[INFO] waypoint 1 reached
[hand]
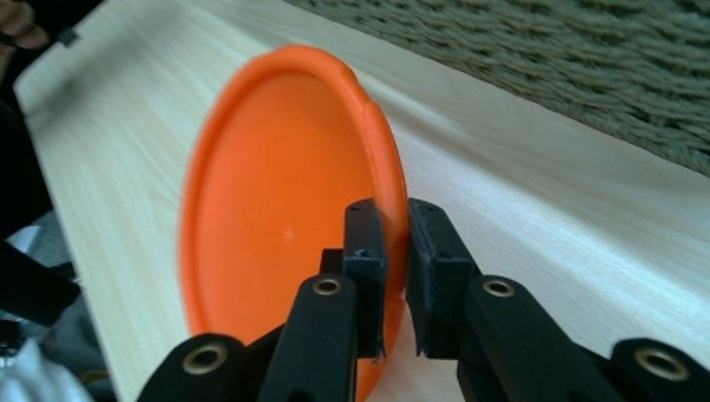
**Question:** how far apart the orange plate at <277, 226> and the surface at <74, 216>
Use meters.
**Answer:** 0.205 metres

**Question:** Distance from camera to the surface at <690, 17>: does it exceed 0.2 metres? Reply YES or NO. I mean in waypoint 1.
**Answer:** NO

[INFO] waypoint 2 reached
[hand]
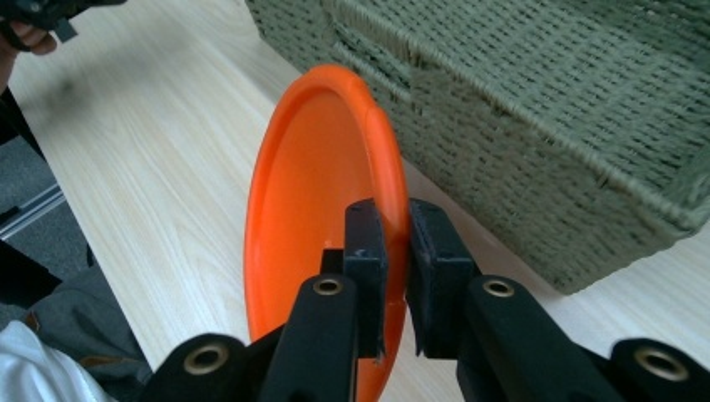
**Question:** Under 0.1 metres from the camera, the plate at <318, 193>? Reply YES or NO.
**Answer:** NO

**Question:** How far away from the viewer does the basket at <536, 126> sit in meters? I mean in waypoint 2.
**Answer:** 0.166 metres

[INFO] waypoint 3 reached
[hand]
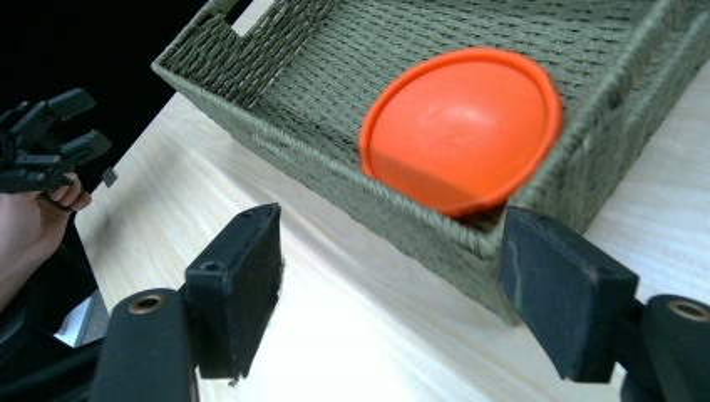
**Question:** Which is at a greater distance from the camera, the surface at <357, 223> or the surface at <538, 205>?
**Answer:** The surface at <357, 223>

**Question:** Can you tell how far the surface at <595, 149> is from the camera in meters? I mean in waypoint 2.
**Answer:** 0.282 metres

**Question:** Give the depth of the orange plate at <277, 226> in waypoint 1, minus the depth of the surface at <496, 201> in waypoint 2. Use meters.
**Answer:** -0.063 metres

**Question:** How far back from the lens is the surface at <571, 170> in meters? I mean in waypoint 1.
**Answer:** 0.156 metres

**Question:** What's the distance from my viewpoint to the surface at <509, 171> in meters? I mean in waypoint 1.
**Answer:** 0.166 metres

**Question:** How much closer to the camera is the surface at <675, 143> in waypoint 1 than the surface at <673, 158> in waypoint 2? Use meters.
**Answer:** 0.133 metres

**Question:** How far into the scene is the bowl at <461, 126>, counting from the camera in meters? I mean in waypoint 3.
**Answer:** 0.275 metres

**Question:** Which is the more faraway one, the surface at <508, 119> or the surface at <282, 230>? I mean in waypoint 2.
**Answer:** The surface at <282, 230>

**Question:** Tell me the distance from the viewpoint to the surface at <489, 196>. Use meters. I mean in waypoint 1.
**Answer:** 0.164 metres

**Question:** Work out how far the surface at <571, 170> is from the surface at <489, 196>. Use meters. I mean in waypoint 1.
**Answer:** 0.035 metres

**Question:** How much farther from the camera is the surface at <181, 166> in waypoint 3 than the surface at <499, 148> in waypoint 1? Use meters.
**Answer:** 0.311 metres

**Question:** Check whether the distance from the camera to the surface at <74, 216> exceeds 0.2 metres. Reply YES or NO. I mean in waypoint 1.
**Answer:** YES

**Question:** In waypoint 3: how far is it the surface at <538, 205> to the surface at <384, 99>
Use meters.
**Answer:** 0.214 metres

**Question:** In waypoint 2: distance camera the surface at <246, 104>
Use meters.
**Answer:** 0.359 metres

